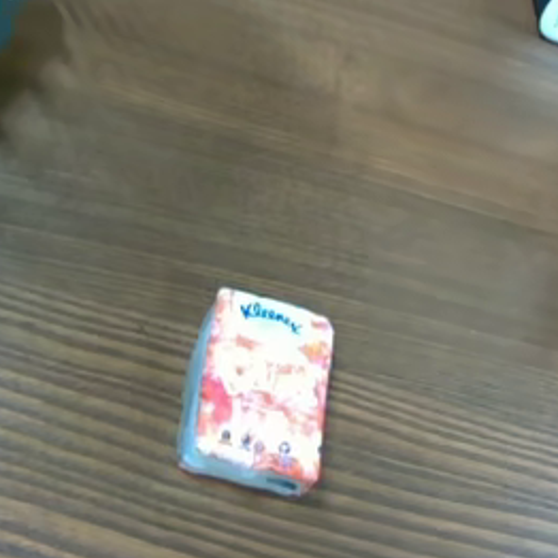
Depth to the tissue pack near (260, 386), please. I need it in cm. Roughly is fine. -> About 27 centimetres.
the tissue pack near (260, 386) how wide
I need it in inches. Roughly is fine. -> The tissue pack near (260, 386): about 2 inches.
